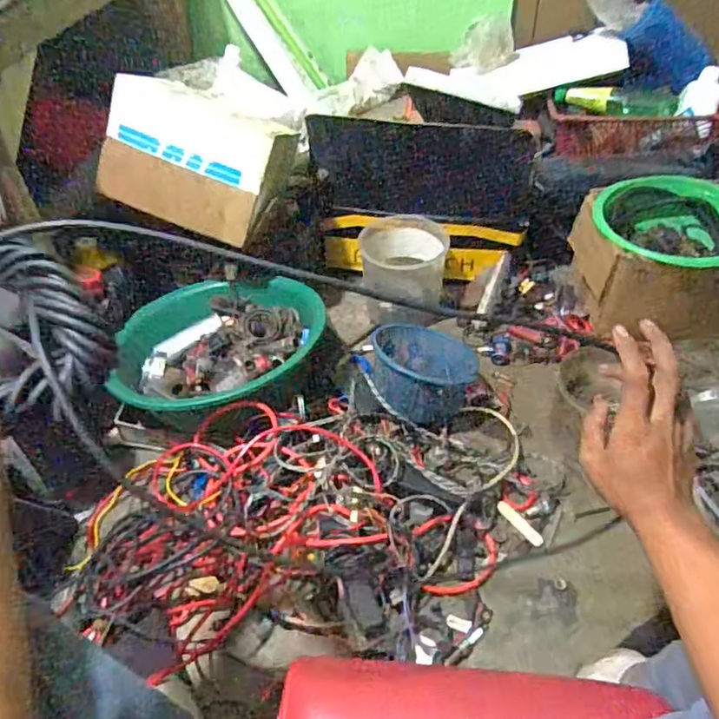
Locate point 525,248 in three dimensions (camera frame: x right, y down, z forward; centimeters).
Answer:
(31.3, -20.8, 113.3)

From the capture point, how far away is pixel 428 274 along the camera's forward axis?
1.134m

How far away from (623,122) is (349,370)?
67.3cm

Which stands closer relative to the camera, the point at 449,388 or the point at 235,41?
the point at 449,388

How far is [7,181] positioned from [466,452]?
75.7cm

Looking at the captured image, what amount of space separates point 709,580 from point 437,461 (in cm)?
51.0

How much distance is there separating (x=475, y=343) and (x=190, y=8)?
2.923ft

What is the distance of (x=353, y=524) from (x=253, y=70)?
105.1cm

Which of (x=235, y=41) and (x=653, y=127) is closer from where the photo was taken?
(x=653, y=127)

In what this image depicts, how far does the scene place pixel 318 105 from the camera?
1173mm

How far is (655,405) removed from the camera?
0.496m

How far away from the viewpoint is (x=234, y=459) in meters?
0.865

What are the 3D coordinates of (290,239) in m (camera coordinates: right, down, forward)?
(-0.132, -0.230, 1.152)

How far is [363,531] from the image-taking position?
2.708ft

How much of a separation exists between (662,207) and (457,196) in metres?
0.354

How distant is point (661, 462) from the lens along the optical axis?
48.8 centimetres

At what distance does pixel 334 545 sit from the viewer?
32.08 inches

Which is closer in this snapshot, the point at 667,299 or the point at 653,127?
the point at 667,299

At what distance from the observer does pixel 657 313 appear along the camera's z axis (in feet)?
3.285

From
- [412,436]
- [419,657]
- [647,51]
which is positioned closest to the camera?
[419,657]

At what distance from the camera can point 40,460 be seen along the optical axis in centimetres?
85.2

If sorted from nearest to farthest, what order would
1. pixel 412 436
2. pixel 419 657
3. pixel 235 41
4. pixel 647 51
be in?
pixel 419 657, pixel 412 436, pixel 647 51, pixel 235 41

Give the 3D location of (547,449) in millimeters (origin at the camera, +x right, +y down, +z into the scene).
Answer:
(298, 142, 953)
